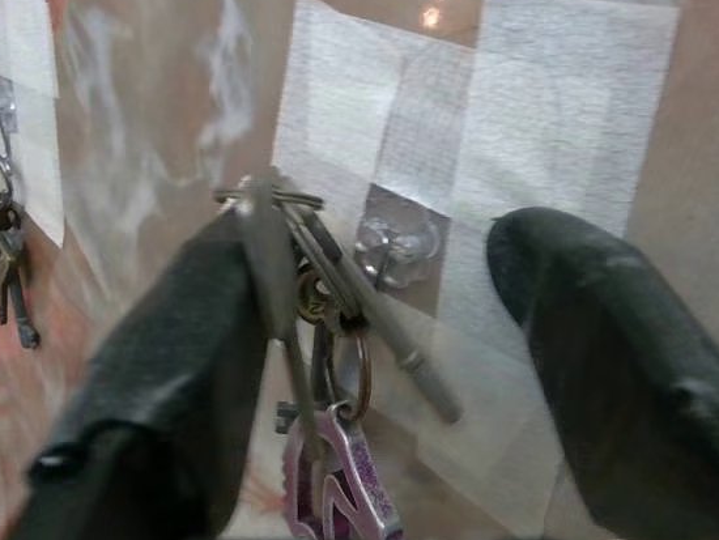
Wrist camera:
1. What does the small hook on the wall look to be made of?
clear plastic
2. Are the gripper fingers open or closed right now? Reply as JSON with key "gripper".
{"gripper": "open"}
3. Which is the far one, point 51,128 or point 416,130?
Point 51,128
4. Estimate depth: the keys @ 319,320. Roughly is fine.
Roughly 131 millimetres
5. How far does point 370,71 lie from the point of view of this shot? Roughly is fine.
Roughly 118 millimetres
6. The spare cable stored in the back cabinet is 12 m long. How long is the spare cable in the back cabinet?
The spare cable is 12 m long.
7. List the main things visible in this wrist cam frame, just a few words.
gripper fingers, keys on rings, purple metal charm, clear hook, whitish tape strips
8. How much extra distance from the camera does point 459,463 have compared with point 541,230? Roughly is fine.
Roughly 27 millimetres
